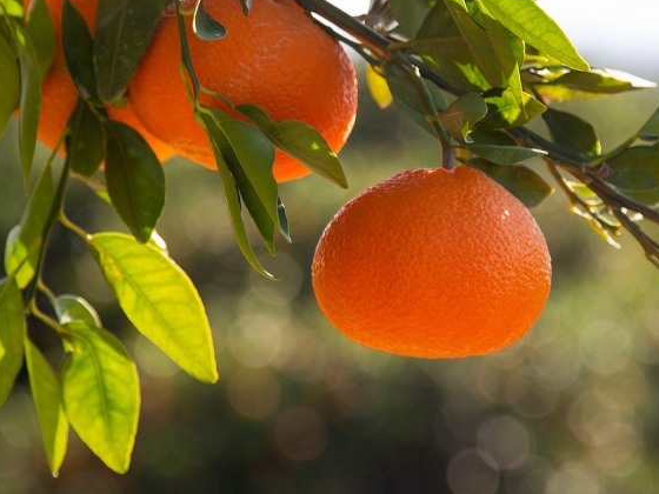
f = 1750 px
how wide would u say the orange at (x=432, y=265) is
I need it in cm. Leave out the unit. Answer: 6.5
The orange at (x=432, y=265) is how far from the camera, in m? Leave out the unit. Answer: 0.481
